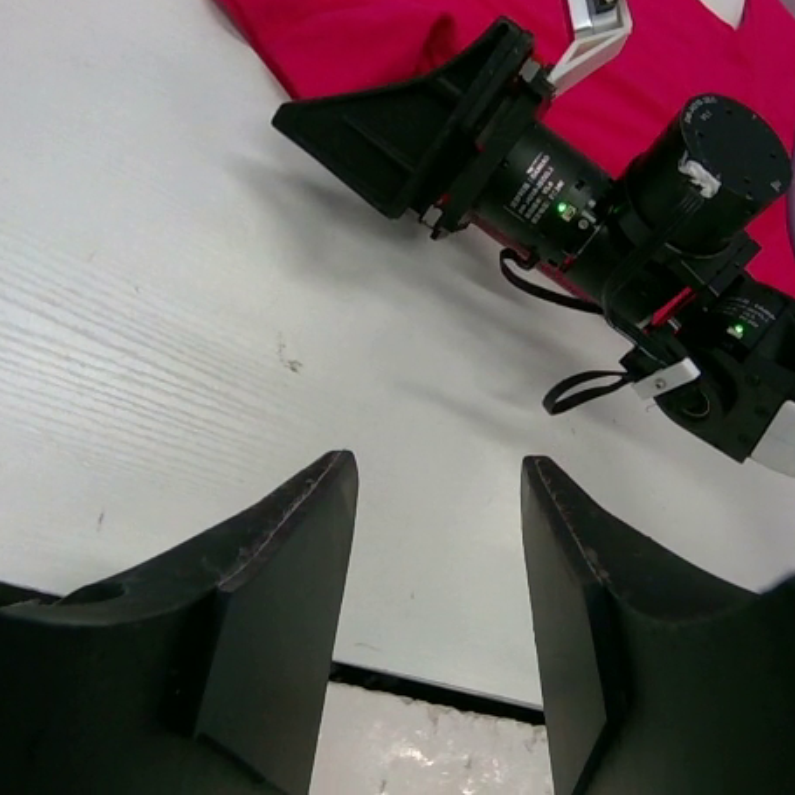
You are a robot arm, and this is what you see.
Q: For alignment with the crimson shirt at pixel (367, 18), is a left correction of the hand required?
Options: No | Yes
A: Yes
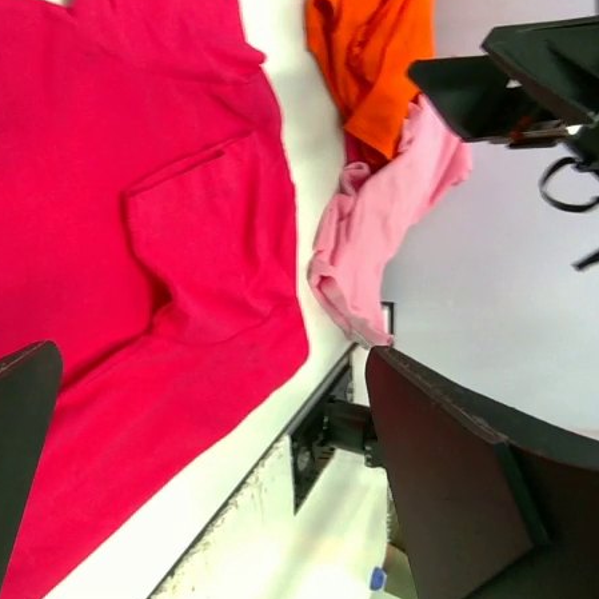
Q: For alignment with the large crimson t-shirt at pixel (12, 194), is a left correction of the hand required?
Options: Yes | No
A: Yes
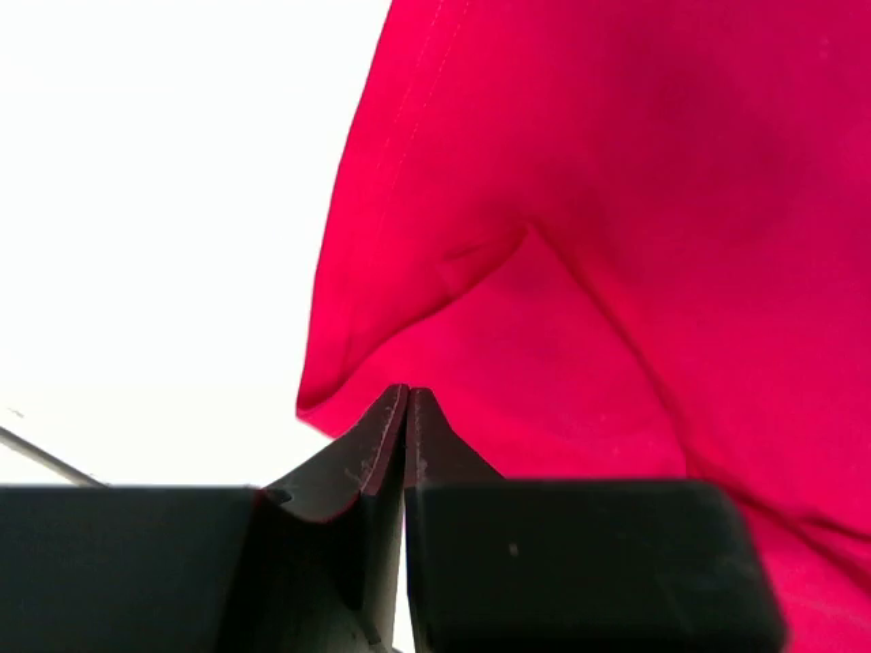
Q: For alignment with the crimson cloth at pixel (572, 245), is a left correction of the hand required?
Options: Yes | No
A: No
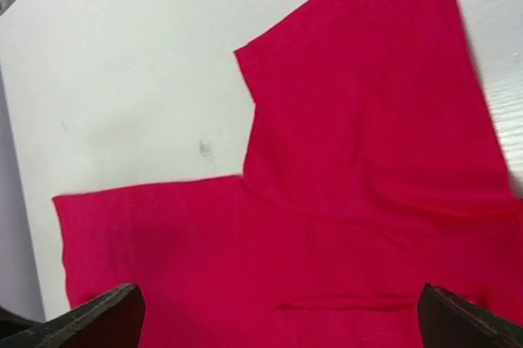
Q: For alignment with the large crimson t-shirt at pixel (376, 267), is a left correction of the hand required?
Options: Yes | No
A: No
